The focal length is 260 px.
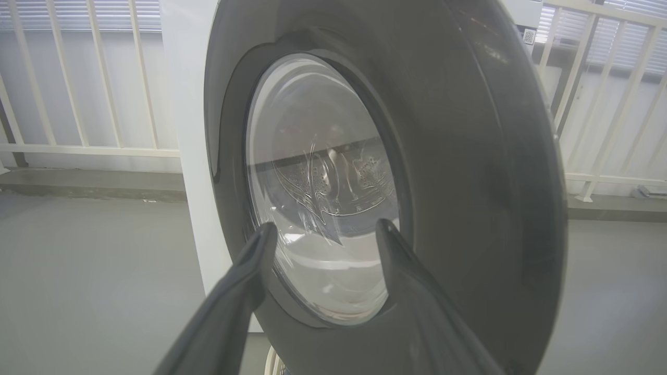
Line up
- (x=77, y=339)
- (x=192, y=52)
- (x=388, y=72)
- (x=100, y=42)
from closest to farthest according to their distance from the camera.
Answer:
(x=388, y=72) → (x=192, y=52) → (x=77, y=339) → (x=100, y=42)

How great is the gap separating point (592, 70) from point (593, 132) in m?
0.322

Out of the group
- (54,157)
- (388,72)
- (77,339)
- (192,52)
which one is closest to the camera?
(388,72)

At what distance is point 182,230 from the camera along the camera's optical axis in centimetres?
104.2

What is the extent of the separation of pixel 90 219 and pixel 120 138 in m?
0.400

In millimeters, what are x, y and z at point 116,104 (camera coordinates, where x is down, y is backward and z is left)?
(-353, -1153, 984)

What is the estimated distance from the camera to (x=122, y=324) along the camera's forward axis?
639mm

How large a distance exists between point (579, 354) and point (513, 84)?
0.895 meters

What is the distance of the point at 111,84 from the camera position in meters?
1.113

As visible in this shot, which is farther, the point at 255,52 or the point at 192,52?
the point at 192,52

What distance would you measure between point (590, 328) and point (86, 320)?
1.370 metres

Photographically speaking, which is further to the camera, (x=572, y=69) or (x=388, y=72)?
(x=572, y=69)

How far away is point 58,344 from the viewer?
22.44 inches

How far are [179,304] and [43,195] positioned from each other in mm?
1184

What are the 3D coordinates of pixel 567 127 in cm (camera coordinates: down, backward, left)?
(-27.8, -128.3, -121.1)

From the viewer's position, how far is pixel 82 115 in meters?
1.159

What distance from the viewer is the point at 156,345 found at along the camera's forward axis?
596 mm

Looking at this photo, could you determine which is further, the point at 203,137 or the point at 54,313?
the point at 54,313

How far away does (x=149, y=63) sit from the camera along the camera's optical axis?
108.2 cm

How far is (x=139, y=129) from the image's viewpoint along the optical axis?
120.8 cm

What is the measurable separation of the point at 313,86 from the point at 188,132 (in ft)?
0.984

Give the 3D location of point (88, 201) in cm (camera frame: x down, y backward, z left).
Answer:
(9.8, -120.5, 117.0)

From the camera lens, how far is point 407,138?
0.442ft
